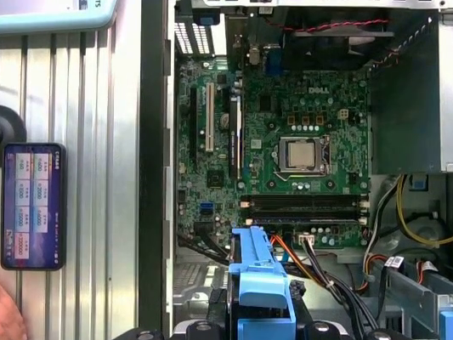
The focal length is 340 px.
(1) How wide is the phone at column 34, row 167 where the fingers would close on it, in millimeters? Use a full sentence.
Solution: The phone at column 34, row 167 is roughly 82 mm across.
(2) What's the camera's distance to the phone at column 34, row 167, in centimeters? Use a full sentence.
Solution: The phone at column 34, row 167 appears at a camera distance of 43.5 cm.
